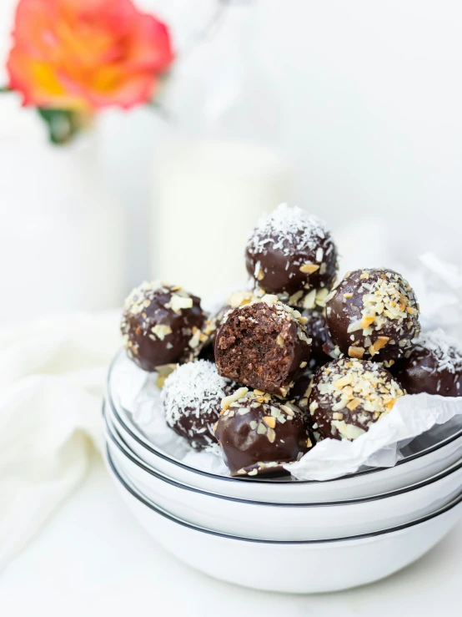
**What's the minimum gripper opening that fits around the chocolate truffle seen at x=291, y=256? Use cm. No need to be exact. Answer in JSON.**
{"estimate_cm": 3}

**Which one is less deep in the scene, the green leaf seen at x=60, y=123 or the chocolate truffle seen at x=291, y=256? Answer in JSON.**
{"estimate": "chocolate truffle"}

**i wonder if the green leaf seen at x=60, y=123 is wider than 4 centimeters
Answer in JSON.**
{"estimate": false}

